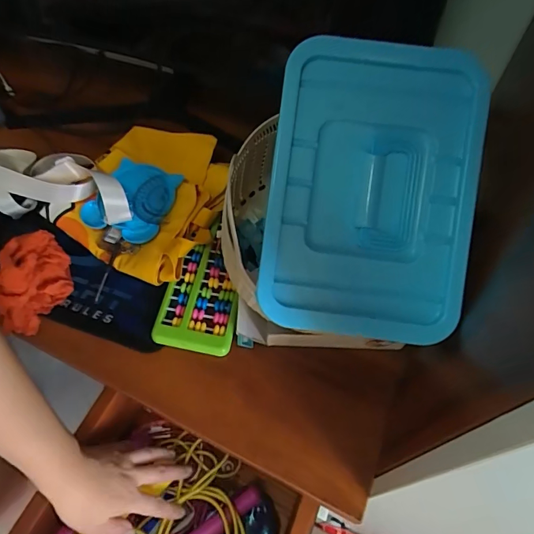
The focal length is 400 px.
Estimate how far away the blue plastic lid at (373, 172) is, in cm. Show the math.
Edges: (393, 43), (354, 334)
Actual size ~ 22.1 cm
Size in the image = sqrt((393 - 354)**2 + (334 - 43)**2) = 294 px
Distance from the camera = focal length * actual size / size in the image = 400 * 22.1 / 294 = 30.1 cm
